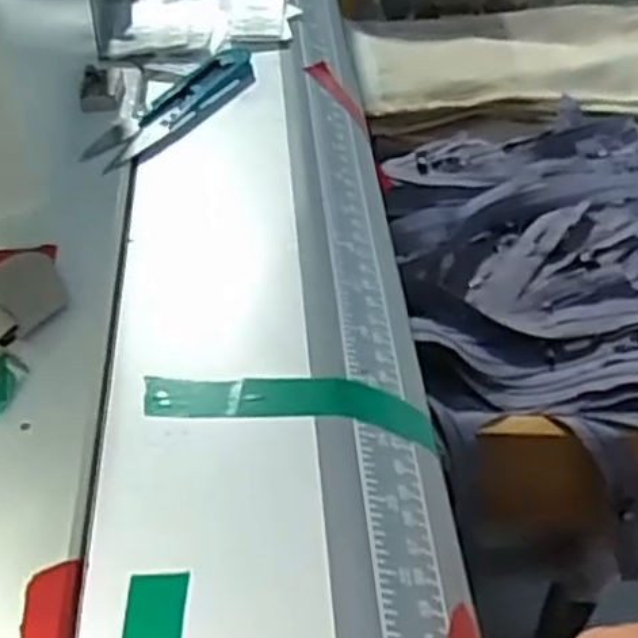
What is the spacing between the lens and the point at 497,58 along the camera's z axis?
3.295 ft

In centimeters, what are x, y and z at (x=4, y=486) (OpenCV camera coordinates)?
(-10.3, 5.5, 29.7)

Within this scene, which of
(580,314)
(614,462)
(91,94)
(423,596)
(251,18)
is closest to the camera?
(423,596)

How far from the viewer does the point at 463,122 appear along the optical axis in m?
0.951

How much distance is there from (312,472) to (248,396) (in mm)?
34

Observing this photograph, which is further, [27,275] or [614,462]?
[614,462]

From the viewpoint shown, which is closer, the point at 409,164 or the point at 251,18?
the point at 251,18

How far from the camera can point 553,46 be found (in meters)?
1.034

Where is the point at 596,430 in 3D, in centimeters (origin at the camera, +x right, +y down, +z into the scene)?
(17.6, 6.9, 61.9)

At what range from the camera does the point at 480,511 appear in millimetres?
633

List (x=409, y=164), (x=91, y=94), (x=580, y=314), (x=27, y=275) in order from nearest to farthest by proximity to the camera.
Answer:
1. (x=27, y=275)
2. (x=91, y=94)
3. (x=580, y=314)
4. (x=409, y=164)

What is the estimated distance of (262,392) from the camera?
1.074 ft

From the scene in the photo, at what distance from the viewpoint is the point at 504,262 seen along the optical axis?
72.0cm

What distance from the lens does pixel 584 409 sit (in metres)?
0.634

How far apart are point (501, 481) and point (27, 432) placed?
1.270ft

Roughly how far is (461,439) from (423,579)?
33.0 cm

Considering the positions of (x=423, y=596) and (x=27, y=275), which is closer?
(x=423, y=596)

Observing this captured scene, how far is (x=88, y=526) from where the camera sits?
29.1 cm

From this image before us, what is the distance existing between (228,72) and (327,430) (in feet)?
0.778

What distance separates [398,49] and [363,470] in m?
0.803

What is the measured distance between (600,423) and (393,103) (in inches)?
17.54

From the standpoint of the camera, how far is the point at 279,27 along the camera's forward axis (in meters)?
0.517

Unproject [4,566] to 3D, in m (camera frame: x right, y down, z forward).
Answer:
(-0.095, 0.075, 0.276)
